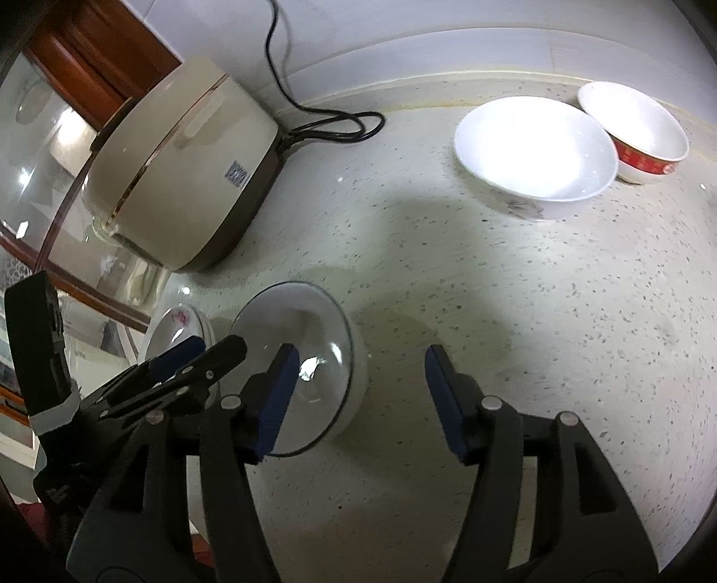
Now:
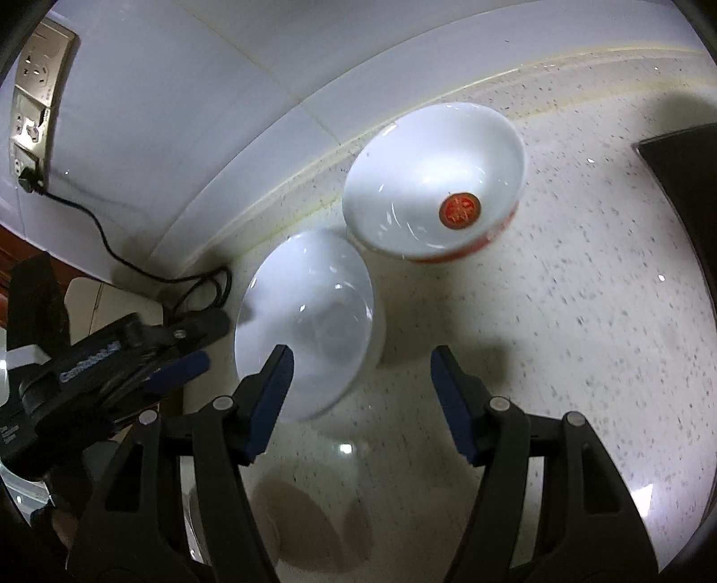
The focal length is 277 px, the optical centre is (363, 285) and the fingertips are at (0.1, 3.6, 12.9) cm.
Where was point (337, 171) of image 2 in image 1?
[544, 87]
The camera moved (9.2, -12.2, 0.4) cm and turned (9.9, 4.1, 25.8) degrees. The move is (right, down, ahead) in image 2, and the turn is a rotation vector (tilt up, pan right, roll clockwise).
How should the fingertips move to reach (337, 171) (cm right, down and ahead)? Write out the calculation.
In image 1: (544, 87)
Lens distortion: too large to triangulate
Depth by eye ≈ 22.3 cm
Right of the camera ≈ -2.3 cm
Down from the camera ≈ -9.8 cm
From the fingertips = (right, down, depth) - fingertips = (-2.3, -9.8, 22.3) - (0.1, 3.6, 12.9) = (-2.4, -13.4, 9.4) cm
If I closed now, would that point be between the fingertips? no
